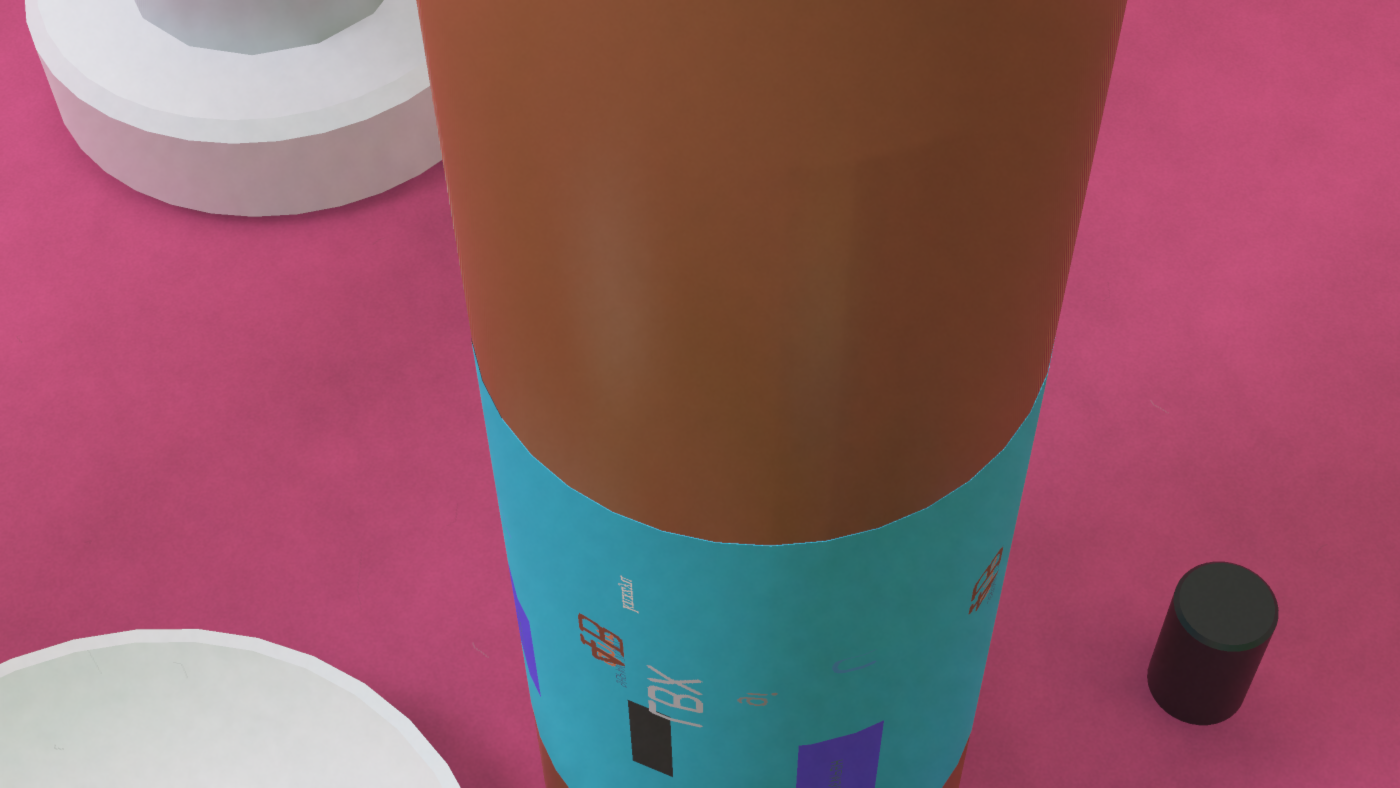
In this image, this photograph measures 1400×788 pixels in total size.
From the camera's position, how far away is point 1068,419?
48.3 cm

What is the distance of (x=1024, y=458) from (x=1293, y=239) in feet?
0.77

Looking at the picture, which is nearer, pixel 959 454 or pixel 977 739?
pixel 959 454

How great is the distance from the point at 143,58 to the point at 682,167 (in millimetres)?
323

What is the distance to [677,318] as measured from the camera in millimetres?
243

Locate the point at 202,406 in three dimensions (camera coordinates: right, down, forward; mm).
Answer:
(-119, 3, 488)

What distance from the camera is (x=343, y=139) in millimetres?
502

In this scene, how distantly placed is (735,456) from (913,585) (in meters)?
0.05

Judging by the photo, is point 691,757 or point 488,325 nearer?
point 488,325

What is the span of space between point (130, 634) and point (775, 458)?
200 millimetres

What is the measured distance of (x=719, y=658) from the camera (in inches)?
12.15

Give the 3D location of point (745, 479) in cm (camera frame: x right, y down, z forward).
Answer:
(0.6, 1.1, 26.9)

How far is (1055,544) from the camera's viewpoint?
18.23 inches

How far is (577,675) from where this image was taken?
338 mm

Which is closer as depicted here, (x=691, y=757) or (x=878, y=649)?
(x=878, y=649)

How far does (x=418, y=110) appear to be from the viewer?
51.0 centimetres

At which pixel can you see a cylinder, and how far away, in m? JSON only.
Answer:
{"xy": [1212, 642], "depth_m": 0.409}

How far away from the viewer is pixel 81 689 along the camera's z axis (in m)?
0.42
